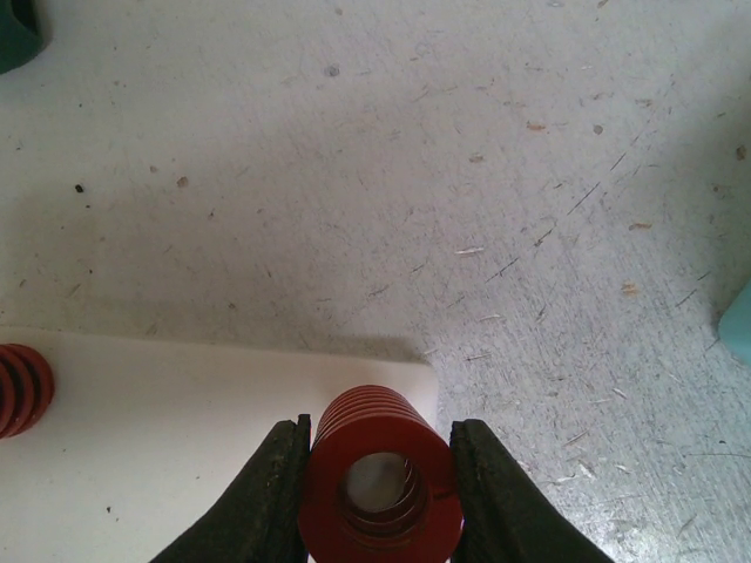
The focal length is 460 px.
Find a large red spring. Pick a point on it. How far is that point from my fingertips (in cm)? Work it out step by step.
Where the fingertips would meet: pixel (386, 448), depth: about 9.5 cm
Large red spring: pixel (27, 384), depth: about 13.7 cm
Ahead = object depth - fingertip depth = 13.7 - 9.5 = 4.2 cm
Right of the fingertips: about -10.9 cm
Down from the fingertips: about -0.4 cm
Straight-line distance = sqrt(ahead^2 + right^2 + down^2) = sqrt(4.2^2 + (-10.9)^2 + (-0.4)^2) = 11.7 cm
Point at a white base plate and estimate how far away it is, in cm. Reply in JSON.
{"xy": [149, 427], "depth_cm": 15.0}
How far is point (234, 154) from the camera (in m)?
0.171
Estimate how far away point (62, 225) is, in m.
0.167
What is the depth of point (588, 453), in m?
0.161
